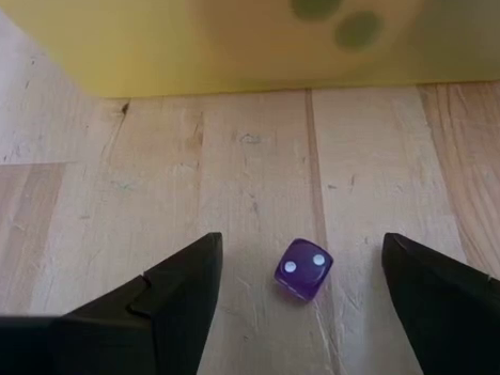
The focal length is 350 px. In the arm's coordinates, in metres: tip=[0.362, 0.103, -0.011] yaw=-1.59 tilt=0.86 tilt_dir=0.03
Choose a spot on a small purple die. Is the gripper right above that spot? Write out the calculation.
Small purple die: at (302, 267)
Where the gripper would land: (305, 246)
Error right in the picture: about -0.002 m
Error up in the picture: about -0.009 m
Picture right, in the arm's axes = (cos(yaw), sin(yaw)) = (cos(-1.59), sin(-1.59)) = (-0.019, -1.000)
Picture up, in the arm's axes = (-sin(yaw), cos(yaw)) = (1.000, -0.019)
Move = error right * picture right + error up * picture up = -0.002 * (-0.019, -1.000) + (-0.009) * (1.000, -0.019) = (-0.009, 0.002) m
Goal = tip + move = (0.362, 0.103) + (-0.009, 0.002) = (0.353, 0.105) m
Length of the move = sqrt((-0.009)^2 + 0.002^2) = 0.009 m
Lined up (within 0.02 m)? 0.009 < 0.02, so yes
